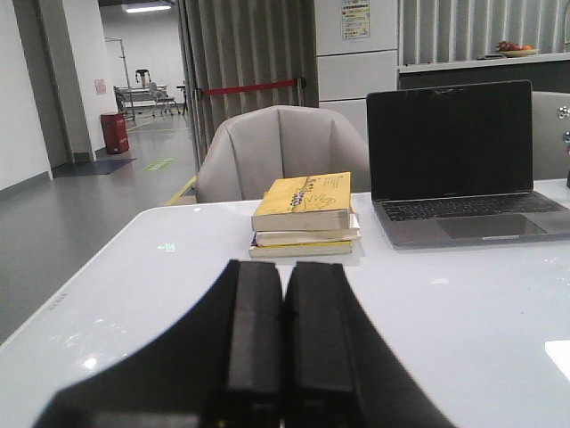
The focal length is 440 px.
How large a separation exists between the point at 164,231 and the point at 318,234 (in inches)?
12.57

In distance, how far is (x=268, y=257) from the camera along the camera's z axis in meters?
0.66

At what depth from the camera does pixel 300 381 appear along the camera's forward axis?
2.81 inches

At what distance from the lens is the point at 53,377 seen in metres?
0.43

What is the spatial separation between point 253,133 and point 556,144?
2.457ft

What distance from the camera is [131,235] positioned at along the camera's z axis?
0.80 meters

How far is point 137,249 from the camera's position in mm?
739

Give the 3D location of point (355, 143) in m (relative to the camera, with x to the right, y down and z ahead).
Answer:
(0.187, -0.136, 1.164)

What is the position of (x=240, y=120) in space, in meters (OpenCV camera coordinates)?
(-0.126, -0.206, 1.230)

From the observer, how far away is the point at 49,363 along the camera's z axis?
0.46 metres

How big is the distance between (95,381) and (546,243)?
2.257 feet

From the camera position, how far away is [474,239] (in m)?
0.65

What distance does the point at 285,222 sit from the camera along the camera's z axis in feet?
2.14

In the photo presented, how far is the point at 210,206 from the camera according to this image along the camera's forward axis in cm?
93.6

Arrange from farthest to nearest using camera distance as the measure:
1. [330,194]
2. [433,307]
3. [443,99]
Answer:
[443,99], [330,194], [433,307]

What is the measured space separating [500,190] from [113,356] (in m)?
0.72

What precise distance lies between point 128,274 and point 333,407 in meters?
0.63

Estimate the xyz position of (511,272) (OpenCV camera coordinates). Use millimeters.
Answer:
(286, 99, 557)

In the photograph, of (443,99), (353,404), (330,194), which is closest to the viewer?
(353,404)

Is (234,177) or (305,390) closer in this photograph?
(305,390)

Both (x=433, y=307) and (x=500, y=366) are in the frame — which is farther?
(x=433, y=307)

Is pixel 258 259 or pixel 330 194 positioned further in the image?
pixel 330 194

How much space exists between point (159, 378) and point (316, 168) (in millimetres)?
1167
